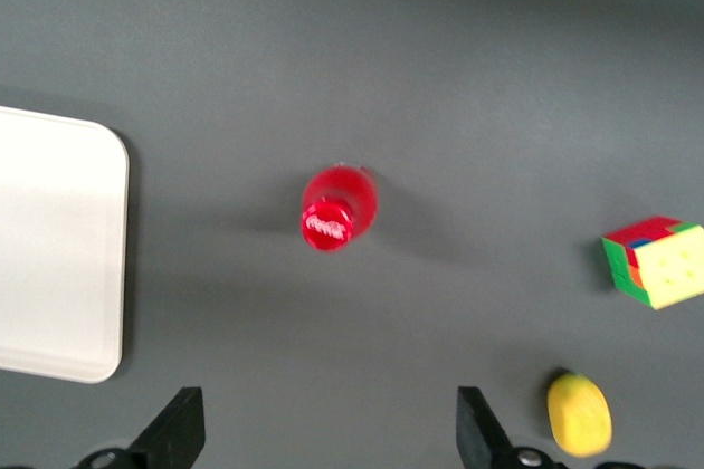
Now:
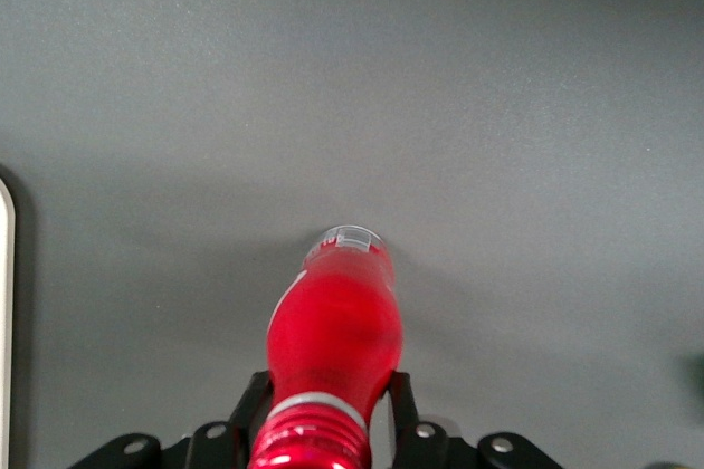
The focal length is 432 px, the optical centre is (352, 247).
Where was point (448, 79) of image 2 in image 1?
[407, 60]
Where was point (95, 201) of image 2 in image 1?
[180, 152]
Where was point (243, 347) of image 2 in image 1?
[279, 249]
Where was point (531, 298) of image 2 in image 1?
[472, 205]
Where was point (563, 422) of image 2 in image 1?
[502, 295]
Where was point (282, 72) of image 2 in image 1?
[300, 60]
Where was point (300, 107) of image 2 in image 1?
[312, 83]
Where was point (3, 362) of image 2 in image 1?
[120, 265]
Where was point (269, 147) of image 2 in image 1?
[293, 110]
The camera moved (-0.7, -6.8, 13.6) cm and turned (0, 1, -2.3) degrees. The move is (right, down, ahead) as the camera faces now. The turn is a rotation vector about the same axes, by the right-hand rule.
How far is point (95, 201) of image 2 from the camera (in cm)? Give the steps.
Same point in image 1: (180, 152)
Lens distortion: small
Corrected for the turn = (180, 152) rotated by (0, -1, 2.3) degrees = (175, 144)
Disparity in x = 175 − 95 = 80 px
Pixels from centre = 175 − 352 = -177 px
Depth = (focal length × move right − pixels from centre × move ahead) ÷ disparity = (432 × (-0.7) − (-177) × 13.6) ÷ 80 = (-302.4 − (-2407.2)) ÷ 80 = 2104.8 ÷ 80 = 26.3 cm
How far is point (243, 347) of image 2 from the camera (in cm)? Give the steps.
Same point in image 1: (279, 249)
Lens distortion: small
Corrected for the turn = (279, 249) rotated by (0, -1, 2.3) degrees = (271, 246)
Disparity in y = 246 − 347 = -101 px
Pixels from centre = 246 − 247 = -1 px
Depth = (focal length × move down − pixels from centre × move ahead) ÷ disparity = (432 × (-6.8) − (-1) × 13.6) ÷ (-101) = (-2937.6 − (-13.6)) ÷ (-101) = -2924 ÷ (-101) = 29.0 cm
